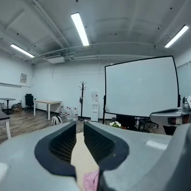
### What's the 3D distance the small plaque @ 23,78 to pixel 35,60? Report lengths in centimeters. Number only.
133.7

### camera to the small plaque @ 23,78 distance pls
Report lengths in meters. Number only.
2.838

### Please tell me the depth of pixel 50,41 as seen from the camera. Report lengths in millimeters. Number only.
2096

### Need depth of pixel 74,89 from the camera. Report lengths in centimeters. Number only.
330.0

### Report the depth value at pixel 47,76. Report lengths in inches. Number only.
136.4

